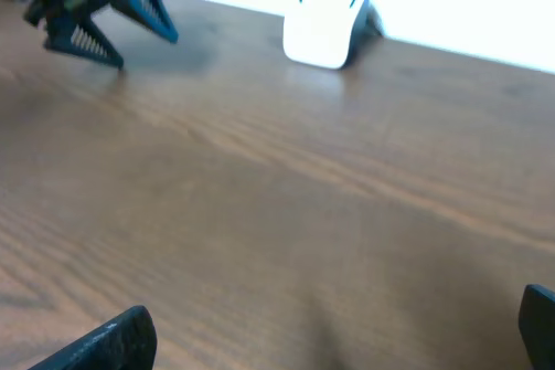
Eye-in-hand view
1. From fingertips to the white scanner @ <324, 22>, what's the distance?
Around 414 mm, I'd say.
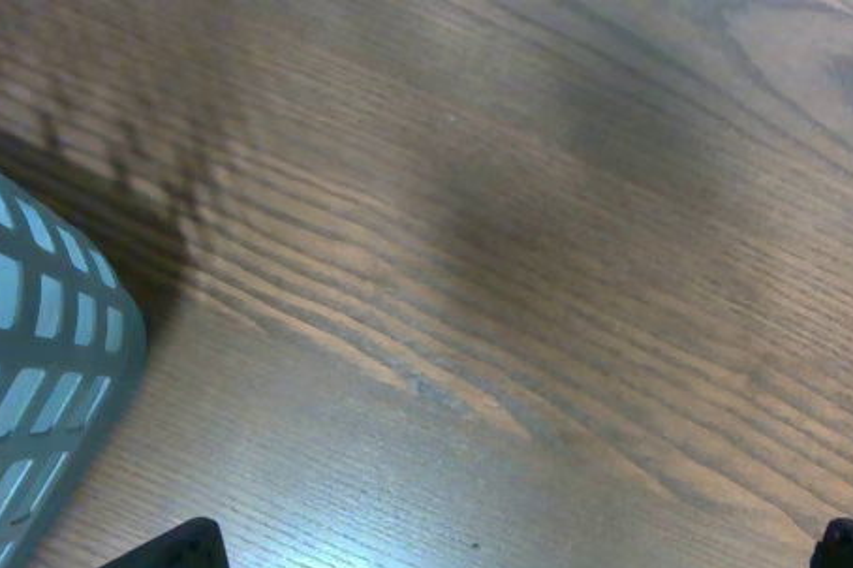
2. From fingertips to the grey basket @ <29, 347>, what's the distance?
Around 175 mm, I'd say.
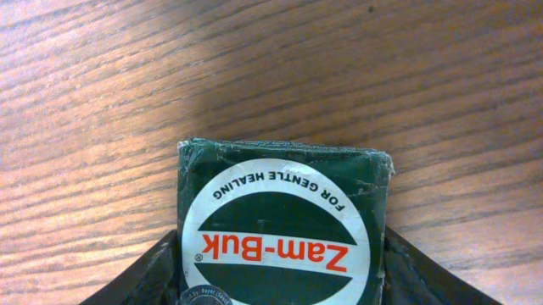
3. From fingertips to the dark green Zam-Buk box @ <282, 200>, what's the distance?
Around 28 mm, I'd say.
